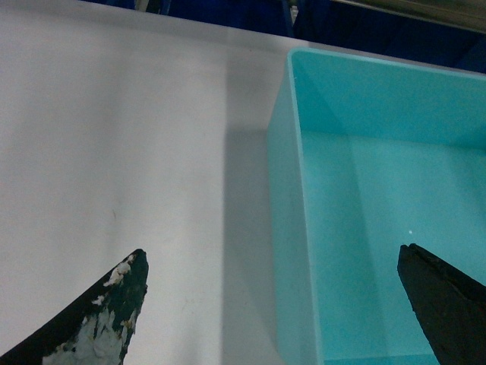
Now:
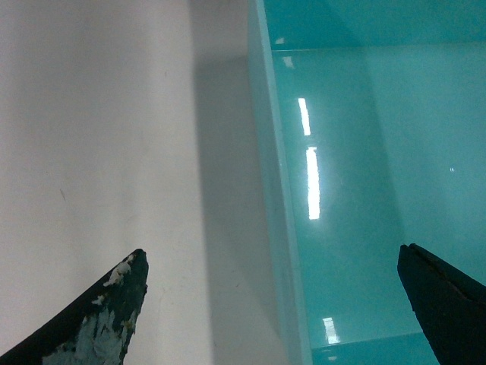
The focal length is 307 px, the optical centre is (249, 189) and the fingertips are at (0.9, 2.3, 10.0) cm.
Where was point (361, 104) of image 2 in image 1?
[346, 176]
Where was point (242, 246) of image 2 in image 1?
[252, 273]
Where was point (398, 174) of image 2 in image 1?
[371, 231]
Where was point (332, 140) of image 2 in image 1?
[324, 199]
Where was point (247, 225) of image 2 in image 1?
[257, 256]
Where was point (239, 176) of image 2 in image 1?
[254, 218]
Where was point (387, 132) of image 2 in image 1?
[364, 199]
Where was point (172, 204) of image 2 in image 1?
[200, 232]
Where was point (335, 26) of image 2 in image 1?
[330, 118]
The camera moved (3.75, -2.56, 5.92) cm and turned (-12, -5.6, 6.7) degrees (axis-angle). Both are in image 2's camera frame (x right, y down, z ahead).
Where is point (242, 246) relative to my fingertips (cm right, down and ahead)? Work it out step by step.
Match in image 1: (252, 273)
Lens distortion: small
With the camera's turn undone = (252, 273) rotated by (12, 5.6, -6.7) degrees = (287, 205)
Shift in x = 287 - 242 = 45 px
Pixels from centre = 287 - 249 = 38 px
Depth = (focal length × move right - pixels from centre × move ahead) / shift = (307 × 3.75 - 38 × 5.92) / 45 = (1151.25 - 224.96) / 45 = 926.29 / 45 = 20.6 cm
Right of the camera = (x - centre x) × depth / focal length = (242 - 249) × 20.6 / 307 = -0.5 cm
Down from the camera = (y - centre y) × depth / focal length = (246 - 189) × 20.6 / 307 = 3.8 cm
From the fingertips = (right, down, depth) - fingertips = (-0.5, 3.8, 20.6) - (0.9, 2.3, 10.0) = (-1.4, 1.5, 10.6) cm
Would the fingertips close on that exact spot? no
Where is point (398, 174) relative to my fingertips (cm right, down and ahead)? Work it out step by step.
Match in image 1: (371, 231)
Lens distortion: small
With the camera's turn undone = (371, 231) rotated by (12, 5.6, -6.7) degrees = (408, 150)
Shift in y = 150 - 174 = -24 px
Pixels from centre = 150 - 189 = -39 px
Depth = (focal length × move down - pixels from centre × move ahead) / shift = (307 × (-2.56) - (-39) × 5.92) / (-24) = (-785.92 - (-230.88)) / (-24) = -555.04 / (-24) = 23.1 cm
Right of the camera = (x - centre x) × depth / focal length = (398 - 249) × 23.1 / 307 = 11.2 cm
Down from the camera = (y - centre y) × depth / focal length = (174 - 189) × 23.1 / 307 = -1.1 cm
From the fingertips = (right, down, depth) - fingertips = (11.2, -1.1, 23.1) - (0.9, 2.3, 10.0) = (10.3, -3.4, 13.1) cm
Would the fingertips close on that exact spot? no
